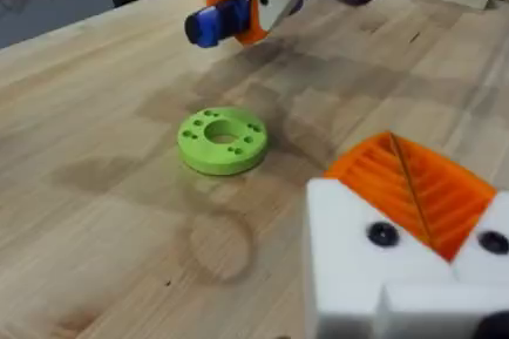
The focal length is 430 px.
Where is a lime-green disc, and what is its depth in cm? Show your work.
Location: (222, 140)
Edges: (177, 141), (266, 141)
Size in pixels = 266 − 177 = 89 px
Physical size ≈ 8.5 cm
Depth = focal length × physical size / size in pixels = 430 × 8.5 / 89 = 41.1 cm
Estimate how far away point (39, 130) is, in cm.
43.7
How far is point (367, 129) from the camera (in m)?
0.473
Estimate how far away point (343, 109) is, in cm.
50.1
